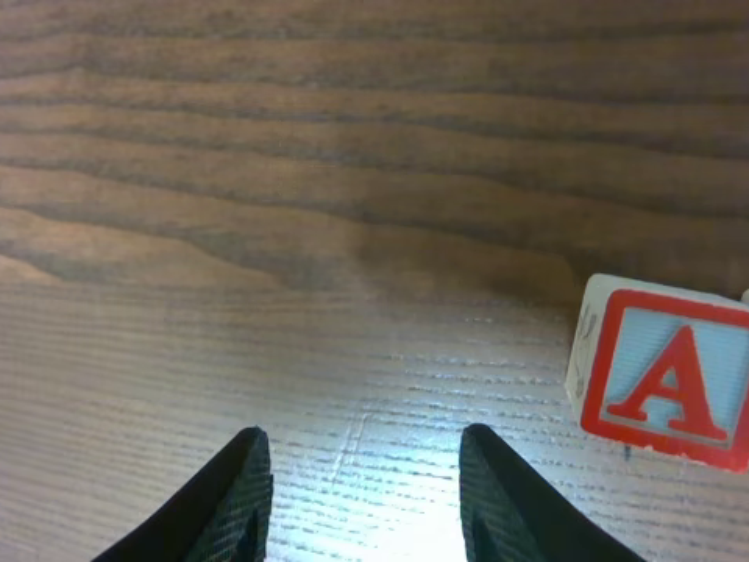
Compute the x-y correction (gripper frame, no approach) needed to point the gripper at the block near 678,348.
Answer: 59 mm right, 21 mm up
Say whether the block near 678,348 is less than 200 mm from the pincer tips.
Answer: Yes
